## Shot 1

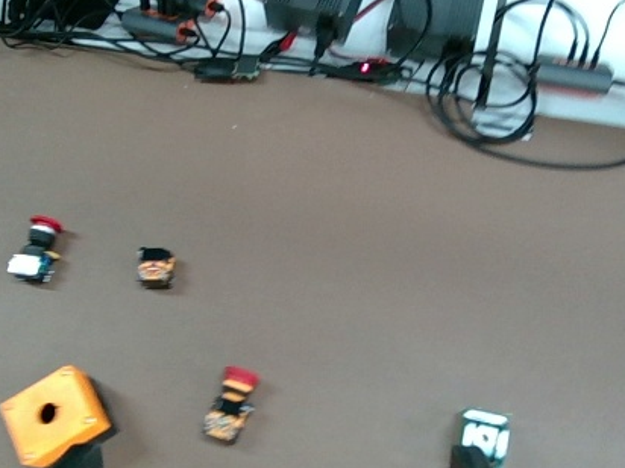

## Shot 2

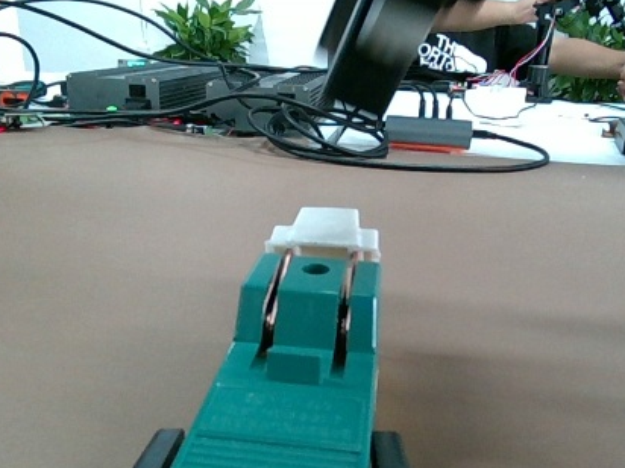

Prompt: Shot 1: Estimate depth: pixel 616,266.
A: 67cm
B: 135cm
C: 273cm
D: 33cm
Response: A: 67cm

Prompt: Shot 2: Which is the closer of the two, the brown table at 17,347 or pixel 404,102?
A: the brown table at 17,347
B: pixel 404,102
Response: A: the brown table at 17,347

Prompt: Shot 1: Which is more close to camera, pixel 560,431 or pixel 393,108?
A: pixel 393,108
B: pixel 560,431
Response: B: pixel 560,431

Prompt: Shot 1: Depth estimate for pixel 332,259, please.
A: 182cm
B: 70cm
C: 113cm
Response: B: 70cm

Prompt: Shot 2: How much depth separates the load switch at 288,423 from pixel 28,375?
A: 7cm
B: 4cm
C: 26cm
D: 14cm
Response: A: 7cm

